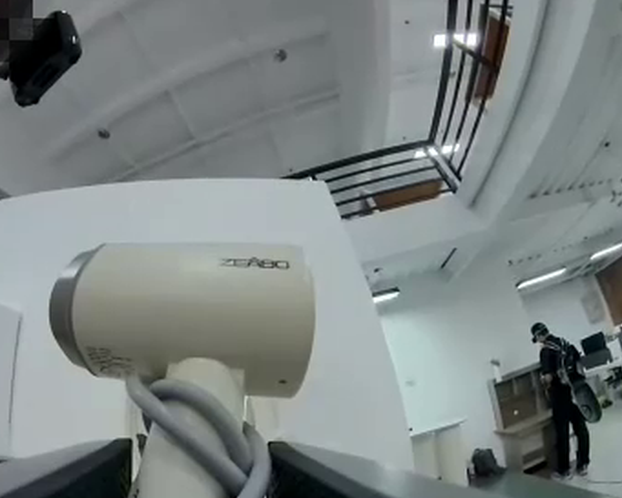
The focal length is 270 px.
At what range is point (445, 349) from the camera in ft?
11.255

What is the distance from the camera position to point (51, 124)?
3109 mm

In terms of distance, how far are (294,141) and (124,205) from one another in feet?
15.128

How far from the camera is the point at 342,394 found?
2.490ft

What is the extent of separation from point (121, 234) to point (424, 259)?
3.087 meters

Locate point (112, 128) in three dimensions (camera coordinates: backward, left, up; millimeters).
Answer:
(-3751, 3039, 2211)

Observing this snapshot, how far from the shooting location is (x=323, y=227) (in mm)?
1058

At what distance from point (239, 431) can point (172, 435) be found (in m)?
0.023

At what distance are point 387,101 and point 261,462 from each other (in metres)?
4.865

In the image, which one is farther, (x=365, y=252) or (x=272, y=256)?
(x=365, y=252)

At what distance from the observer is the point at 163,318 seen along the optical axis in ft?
0.274

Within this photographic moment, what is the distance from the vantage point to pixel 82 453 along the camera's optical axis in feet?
0.144

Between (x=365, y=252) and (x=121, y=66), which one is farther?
(x=121, y=66)

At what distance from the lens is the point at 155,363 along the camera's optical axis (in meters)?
0.081

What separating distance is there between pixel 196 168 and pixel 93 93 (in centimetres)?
227.1

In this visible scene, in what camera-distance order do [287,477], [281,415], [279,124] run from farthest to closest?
[279,124]
[281,415]
[287,477]

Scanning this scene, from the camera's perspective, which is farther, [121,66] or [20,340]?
[121,66]

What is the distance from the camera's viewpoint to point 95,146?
3794mm

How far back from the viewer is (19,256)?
1.139m

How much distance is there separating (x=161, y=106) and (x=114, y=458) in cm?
505.6

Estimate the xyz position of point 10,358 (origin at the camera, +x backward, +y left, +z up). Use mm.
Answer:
(-752, 1475, -486)

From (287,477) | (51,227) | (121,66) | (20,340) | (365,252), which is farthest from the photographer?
(121,66)

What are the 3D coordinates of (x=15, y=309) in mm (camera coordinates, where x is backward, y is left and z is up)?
(-933, 1621, -252)
